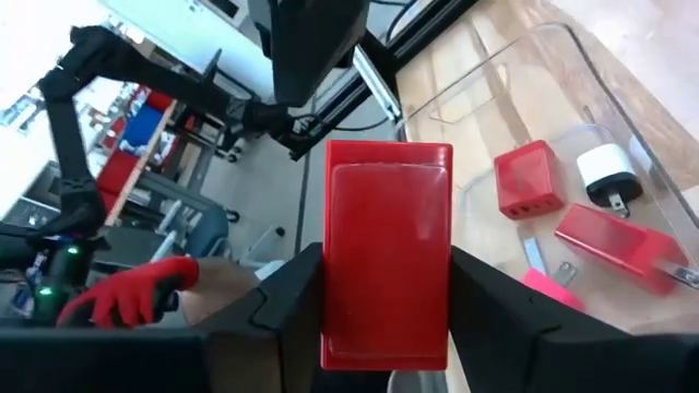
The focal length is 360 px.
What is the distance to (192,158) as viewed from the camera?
4115 millimetres

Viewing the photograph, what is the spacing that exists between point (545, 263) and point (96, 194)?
58.3 centimetres

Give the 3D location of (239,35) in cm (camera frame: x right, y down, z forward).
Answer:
(-130.0, -193.8, 416.0)

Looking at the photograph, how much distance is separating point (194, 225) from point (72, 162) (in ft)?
7.466

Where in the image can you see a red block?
(387, 253)

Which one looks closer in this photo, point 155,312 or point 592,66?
point 592,66

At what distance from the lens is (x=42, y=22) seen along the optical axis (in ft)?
11.374

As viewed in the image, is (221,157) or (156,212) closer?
(156,212)

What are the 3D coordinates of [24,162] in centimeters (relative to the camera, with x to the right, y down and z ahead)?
(-306.5, -35.3, 330.7)

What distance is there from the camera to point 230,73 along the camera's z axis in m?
4.379

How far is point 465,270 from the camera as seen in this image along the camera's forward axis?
0.281 ft

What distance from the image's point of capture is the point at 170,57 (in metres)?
4.264

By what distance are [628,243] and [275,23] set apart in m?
0.221

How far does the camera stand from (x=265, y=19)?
142mm

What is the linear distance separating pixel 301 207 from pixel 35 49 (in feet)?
10.771

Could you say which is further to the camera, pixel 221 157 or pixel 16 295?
pixel 221 157

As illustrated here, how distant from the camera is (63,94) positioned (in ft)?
1.683

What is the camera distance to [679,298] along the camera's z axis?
21.1cm
